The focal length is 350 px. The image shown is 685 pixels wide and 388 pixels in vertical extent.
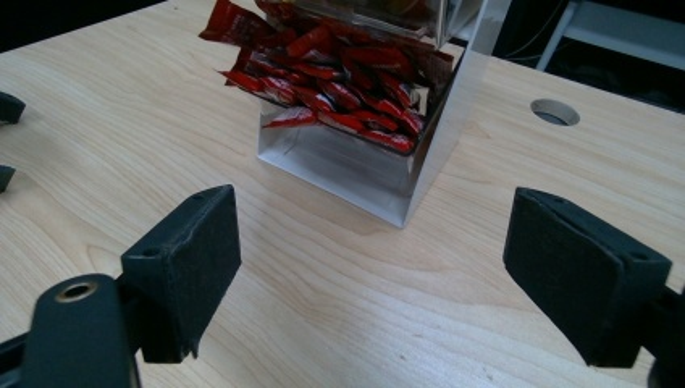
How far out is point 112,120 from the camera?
1.062 ft

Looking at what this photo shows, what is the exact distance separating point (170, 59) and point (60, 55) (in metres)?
0.12

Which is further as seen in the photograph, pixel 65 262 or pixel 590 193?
pixel 590 193

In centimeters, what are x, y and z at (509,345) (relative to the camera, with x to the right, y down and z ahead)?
(9.8, 8.8, 20.3)

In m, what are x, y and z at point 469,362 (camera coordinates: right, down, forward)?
(0.071, 0.095, 0.196)

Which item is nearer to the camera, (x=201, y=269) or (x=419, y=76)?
(x=201, y=269)

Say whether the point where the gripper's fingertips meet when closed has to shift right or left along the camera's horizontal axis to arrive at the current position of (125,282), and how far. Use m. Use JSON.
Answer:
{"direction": "left", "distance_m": 0.050}

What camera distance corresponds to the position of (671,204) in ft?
0.95

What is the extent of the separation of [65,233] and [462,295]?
27.0 centimetres

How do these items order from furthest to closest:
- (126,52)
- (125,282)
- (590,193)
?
(126,52)
(590,193)
(125,282)

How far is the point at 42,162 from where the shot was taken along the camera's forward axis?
283 millimetres

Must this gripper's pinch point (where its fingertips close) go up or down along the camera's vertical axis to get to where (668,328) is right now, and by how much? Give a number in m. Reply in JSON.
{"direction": "down", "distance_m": 0.017}

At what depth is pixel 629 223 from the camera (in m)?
0.27

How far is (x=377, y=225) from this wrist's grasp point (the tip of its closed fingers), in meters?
0.15

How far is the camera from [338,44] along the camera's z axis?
182mm

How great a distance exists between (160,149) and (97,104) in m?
0.10

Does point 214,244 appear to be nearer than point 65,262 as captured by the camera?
Yes

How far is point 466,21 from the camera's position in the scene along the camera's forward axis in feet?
0.59

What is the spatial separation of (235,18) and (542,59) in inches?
68.67

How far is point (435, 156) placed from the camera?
0.25 meters

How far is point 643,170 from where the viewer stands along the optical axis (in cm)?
31.6

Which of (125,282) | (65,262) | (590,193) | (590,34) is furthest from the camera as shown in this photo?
(590,34)

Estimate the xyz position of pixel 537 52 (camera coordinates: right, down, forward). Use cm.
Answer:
(93.1, -67.3, 166.3)

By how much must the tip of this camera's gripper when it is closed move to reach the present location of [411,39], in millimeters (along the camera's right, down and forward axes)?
(24, -80, 55)

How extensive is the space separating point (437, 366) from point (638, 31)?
5.939 feet

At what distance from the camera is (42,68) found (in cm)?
37.5

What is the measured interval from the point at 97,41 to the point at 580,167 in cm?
54.9
